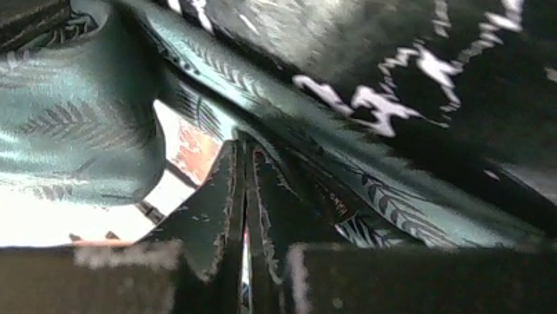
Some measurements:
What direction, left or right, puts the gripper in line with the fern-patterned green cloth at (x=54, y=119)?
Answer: left
